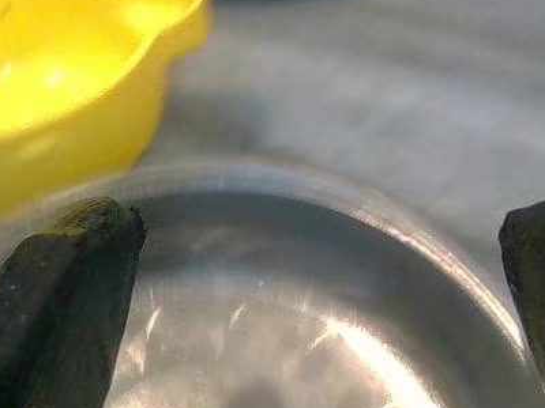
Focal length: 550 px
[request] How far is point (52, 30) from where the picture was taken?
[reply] 21 cm from the camera.
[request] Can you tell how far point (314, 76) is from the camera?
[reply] 25 cm, roughly.
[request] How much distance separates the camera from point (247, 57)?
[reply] Around 26 cm.
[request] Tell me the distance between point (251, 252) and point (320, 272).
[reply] Around 2 cm.
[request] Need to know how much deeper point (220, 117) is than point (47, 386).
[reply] Around 17 cm, I think.
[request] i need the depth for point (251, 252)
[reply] 16 cm or so.
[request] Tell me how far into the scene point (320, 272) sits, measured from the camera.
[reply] Roughly 16 cm from the viewpoint.
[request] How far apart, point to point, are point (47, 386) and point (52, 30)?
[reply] Close to 18 cm.
